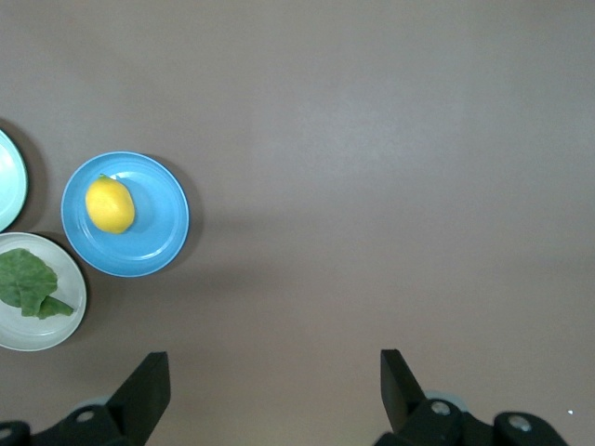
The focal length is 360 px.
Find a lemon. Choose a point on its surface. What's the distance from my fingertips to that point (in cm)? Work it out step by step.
Where the fingertips would meet: pixel (276, 355), depth ~ 16.4 cm
Lemon: pixel (108, 200), depth ~ 51.4 cm
Forward = object depth - fingertip depth = 51.4 - 16.4 = 35.0 cm
Right of the fingertips ~ -26.5 cm
Down from the fingertips ~ -9.5 cm
Straight-line distance = sqrt(forward**2 + right**2 + down**2) = sqrt(35.0**2 + (-26.5)**2 + (-9.5)**2) = 44.9 cm
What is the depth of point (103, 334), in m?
0.607
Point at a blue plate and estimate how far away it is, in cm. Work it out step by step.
Location: (135, 253)
Edges: (61, 214), (189, 214)
Span in pixels = 189 - 61 = 128 px
True span ~ 19.7 cm
Distance = focal length * true span / span in pixels = 360 * 19.7 / 128 = 55.4 cm
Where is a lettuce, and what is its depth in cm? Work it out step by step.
Location: (28, 281)
Edges: (36, 256), (36, 316)
Span in pixels = 316 - 256 = 60 px
True span ~ 9.7 cm
Distance = focal length * true span / span in pixels = 360 * 9.7 / 60 = 58.2 cm
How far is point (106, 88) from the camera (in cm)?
55.5
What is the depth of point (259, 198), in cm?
58.2
